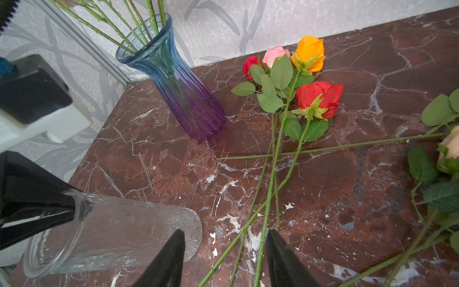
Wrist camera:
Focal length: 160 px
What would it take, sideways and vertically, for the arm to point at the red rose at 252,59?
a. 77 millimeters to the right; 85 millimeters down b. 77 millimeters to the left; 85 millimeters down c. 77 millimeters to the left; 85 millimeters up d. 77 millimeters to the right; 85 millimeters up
d
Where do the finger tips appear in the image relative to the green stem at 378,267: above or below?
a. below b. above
b
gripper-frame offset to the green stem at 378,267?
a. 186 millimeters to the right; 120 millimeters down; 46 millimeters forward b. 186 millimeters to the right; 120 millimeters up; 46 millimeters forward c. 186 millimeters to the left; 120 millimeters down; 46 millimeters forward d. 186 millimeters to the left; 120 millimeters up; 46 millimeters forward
a
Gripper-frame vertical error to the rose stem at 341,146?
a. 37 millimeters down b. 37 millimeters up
a
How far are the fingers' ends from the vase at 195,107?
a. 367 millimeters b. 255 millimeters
b
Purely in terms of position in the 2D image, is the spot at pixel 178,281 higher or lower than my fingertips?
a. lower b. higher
a
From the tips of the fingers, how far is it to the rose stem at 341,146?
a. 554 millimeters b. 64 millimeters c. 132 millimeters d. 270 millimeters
d
